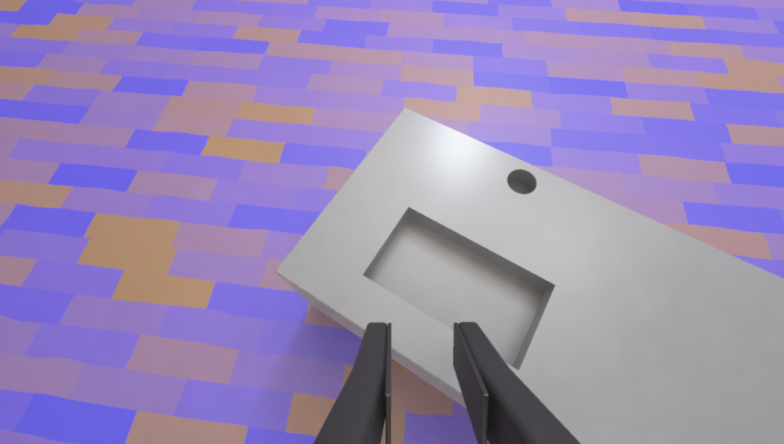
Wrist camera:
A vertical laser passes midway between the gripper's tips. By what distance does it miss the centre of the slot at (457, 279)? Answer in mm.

Around 38 millimeters.

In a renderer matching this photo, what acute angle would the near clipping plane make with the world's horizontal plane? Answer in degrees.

Around 26°.

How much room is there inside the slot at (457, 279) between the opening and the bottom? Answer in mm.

Around 13 millimeters.

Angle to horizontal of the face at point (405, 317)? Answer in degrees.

Around 0°.

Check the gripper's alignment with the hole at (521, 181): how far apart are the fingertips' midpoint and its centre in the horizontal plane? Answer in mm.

Around 105 millimeters.

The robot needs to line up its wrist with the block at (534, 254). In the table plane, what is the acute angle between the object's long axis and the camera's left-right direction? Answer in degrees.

Around 32°.

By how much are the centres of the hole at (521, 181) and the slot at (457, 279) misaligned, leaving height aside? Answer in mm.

Around 67 millimeters.

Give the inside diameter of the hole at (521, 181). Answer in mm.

Around 16 millimeters.

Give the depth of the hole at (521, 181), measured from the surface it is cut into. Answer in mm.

Around 13 millimeters.

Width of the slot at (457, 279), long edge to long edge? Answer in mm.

Around 43 millimeters.

